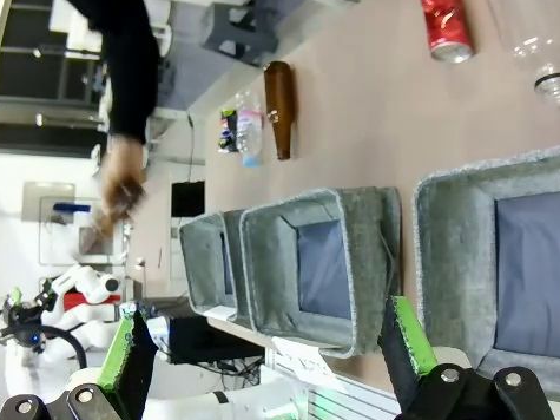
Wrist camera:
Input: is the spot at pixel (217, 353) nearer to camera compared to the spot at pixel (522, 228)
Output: no
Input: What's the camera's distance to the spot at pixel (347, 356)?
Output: about 50.8 cm
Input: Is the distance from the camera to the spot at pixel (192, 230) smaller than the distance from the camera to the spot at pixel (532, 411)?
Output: no
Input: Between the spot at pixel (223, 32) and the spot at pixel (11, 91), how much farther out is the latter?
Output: about 262.6 cm
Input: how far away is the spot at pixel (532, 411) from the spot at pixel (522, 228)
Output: about 36.9 cm
